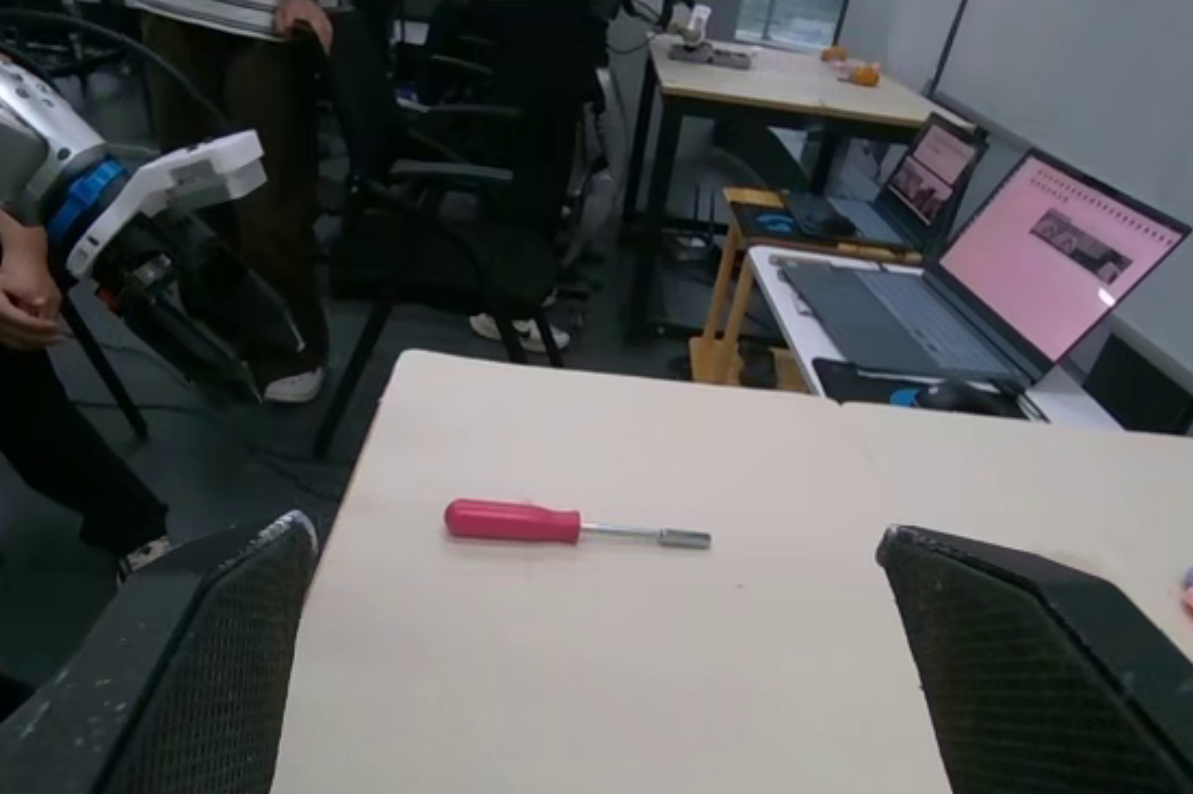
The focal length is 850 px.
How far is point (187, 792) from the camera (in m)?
0.067
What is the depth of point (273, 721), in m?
0.087
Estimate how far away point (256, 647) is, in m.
0.083
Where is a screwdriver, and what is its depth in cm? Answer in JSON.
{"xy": [473, 518], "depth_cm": 55.1}
